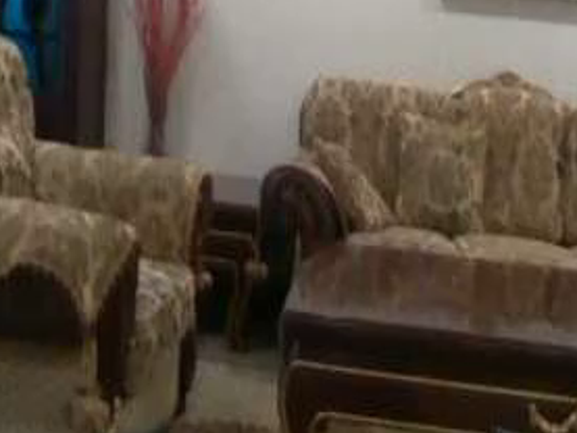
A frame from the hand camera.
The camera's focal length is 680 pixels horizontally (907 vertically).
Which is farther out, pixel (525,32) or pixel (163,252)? pixel (525,32)
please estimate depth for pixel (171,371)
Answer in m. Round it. 2.2
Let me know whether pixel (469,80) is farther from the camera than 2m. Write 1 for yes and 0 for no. 1
